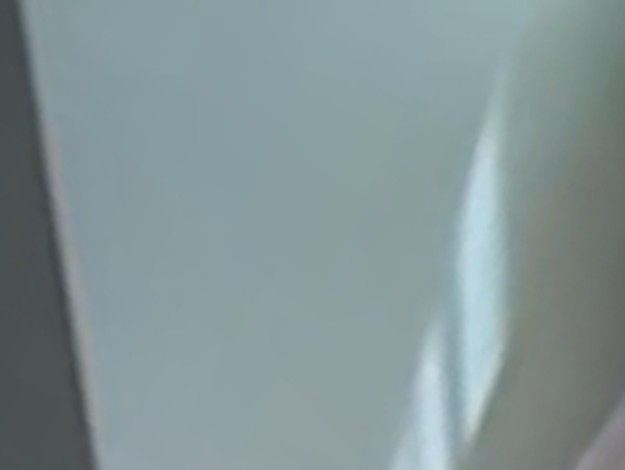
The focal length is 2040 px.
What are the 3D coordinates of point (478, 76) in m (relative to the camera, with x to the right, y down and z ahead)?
(0.128, -0.122, 1.580)

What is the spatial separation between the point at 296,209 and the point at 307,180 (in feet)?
0.07

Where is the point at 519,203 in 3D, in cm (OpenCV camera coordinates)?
(17.4, -2.6, 171.5)

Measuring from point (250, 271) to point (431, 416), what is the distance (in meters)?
0.28

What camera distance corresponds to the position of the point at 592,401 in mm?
2035

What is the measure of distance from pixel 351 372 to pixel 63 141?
1.406 ft

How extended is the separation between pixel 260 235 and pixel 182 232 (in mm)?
89

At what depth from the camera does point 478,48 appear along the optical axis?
62.21 inches

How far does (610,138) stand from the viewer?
1894mm

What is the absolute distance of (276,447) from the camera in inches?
60.13

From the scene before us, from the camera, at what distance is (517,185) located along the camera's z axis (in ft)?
5.59

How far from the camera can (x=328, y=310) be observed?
1543 millimetres

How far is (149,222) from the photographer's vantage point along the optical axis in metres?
1.35

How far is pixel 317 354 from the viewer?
1.54 metres

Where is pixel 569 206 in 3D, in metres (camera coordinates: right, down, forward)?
(0.237, -0.027, 1.882)

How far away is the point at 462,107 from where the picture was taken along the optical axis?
1.58m

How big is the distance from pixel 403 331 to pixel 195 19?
0.38 meters
